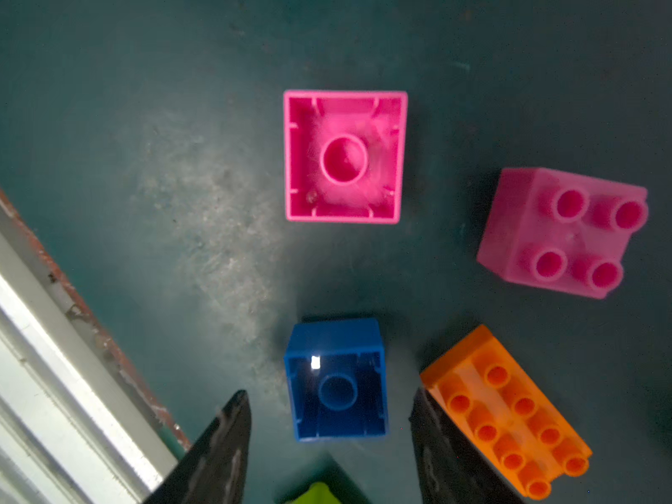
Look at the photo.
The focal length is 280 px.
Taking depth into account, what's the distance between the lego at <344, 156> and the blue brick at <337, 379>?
7.7 cm
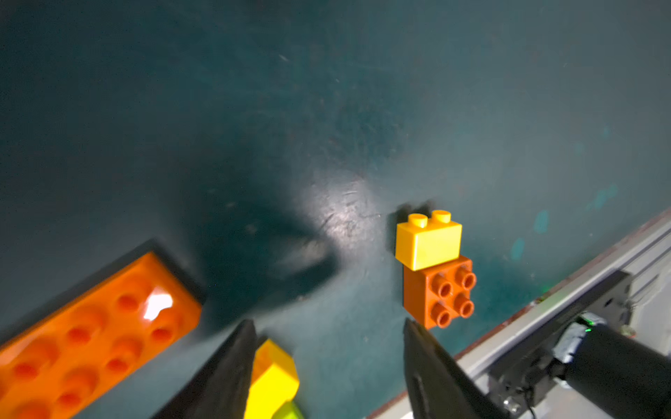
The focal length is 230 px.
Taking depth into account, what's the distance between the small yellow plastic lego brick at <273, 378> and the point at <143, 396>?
5.3 cm
